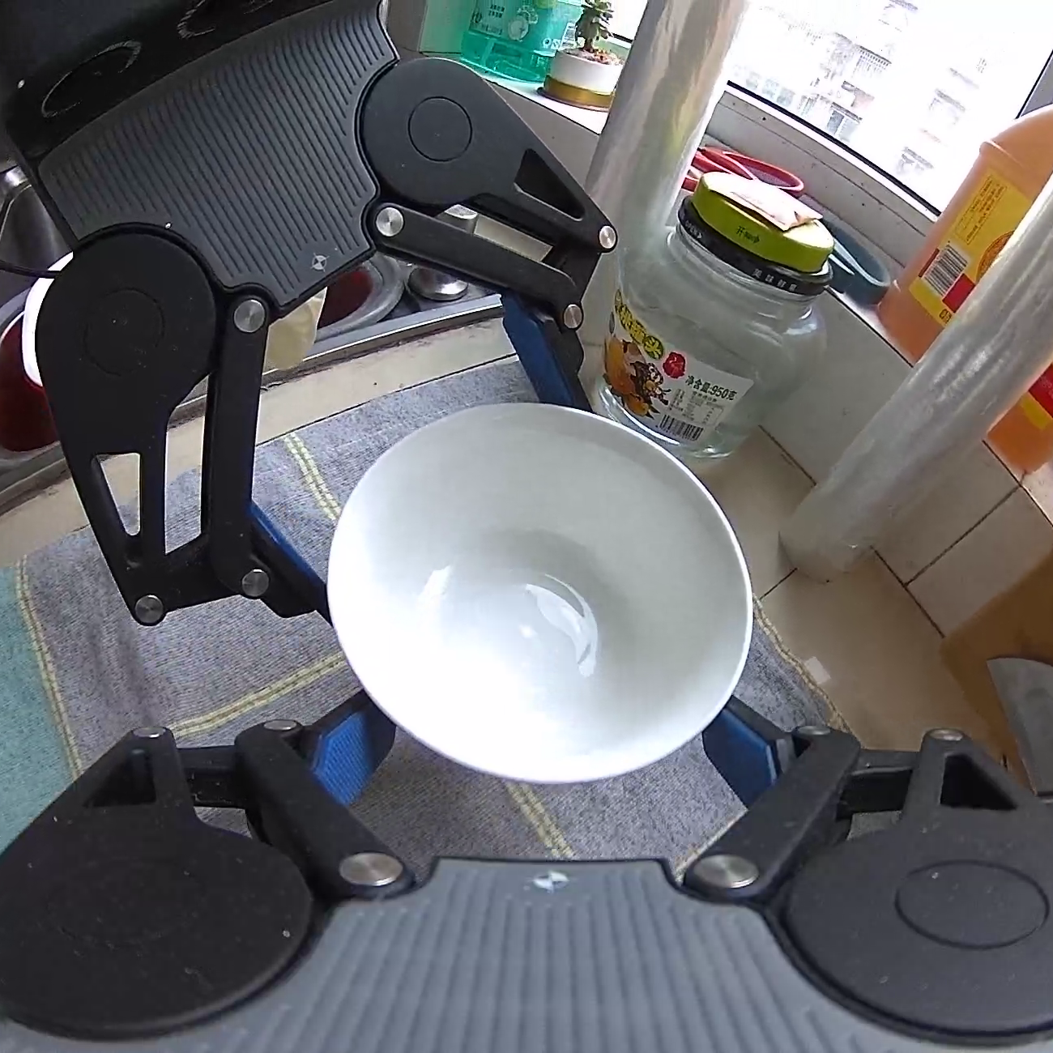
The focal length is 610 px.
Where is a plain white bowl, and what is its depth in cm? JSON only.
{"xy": [541, 590], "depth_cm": 16.6}
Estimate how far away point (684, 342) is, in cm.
27.0
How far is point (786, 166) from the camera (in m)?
0.381
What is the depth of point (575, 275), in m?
0.169
